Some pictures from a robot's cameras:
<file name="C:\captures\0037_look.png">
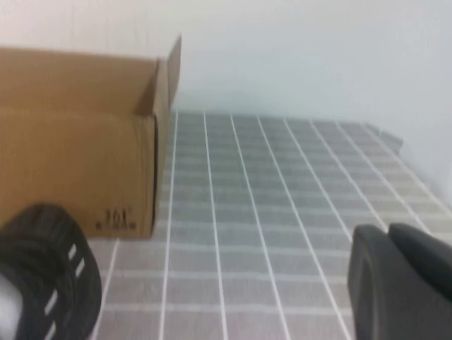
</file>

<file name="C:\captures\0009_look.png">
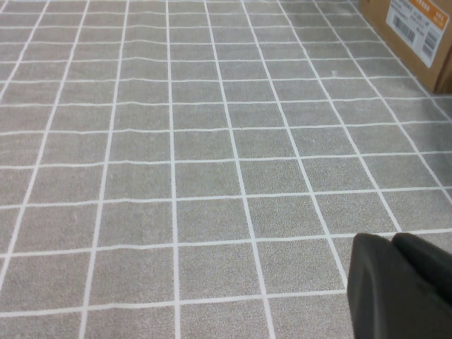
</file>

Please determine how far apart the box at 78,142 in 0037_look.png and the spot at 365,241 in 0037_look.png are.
30.0 centimetres
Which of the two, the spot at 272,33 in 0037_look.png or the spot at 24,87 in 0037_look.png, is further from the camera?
The spot at 272,33 in 0037_look.png
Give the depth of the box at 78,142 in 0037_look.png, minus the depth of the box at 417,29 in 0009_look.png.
-7.7 centimetres
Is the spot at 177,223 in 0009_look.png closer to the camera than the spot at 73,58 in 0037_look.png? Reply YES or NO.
YES
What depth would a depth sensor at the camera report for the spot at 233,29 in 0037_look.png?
70.8 centimetres
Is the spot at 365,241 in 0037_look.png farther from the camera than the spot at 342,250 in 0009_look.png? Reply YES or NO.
NO
